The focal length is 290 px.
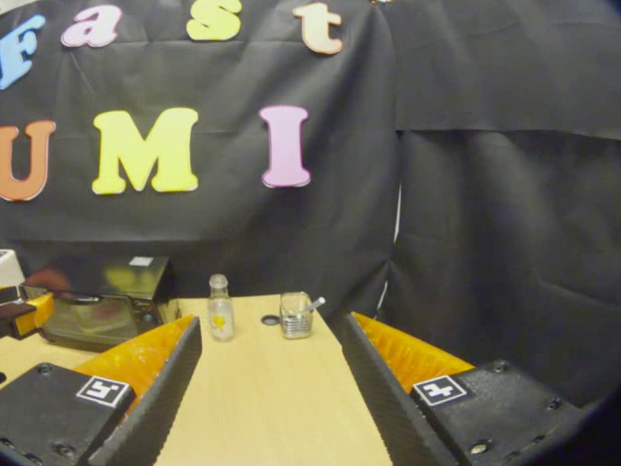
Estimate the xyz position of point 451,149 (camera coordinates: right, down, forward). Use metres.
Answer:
(0.450, -0.277, 0.765)

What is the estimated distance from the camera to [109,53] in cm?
55.1

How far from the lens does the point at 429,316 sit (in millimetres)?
884

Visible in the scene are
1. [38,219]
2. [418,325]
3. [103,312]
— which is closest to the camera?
[103,312]

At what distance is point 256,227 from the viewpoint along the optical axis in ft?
2.816

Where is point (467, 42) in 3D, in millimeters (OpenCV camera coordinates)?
(530, -635, 573)

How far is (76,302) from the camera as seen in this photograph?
0.389 m

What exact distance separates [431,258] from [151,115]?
3.363ft

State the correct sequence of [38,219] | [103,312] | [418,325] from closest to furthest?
1. [103,312]
2. [38,219]
3. [418,325]

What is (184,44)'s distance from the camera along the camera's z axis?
0.644 m

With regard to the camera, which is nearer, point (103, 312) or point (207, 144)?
point (103, 312)

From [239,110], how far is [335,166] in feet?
1.219

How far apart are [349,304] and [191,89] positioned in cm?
102.2

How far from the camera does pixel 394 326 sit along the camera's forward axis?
1035 millimetres

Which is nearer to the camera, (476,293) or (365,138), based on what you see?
(476,293)

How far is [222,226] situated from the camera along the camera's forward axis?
81.9 cm

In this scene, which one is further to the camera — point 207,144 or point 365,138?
point 365,138

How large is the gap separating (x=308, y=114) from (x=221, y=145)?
29.7 centimetres

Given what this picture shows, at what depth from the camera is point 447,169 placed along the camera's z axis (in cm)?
79.4

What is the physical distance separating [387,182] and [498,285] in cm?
55.4

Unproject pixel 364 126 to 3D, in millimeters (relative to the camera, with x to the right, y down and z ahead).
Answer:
(198, -412, 909)

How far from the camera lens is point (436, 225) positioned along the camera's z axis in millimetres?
858

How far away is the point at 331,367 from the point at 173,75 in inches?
39.06
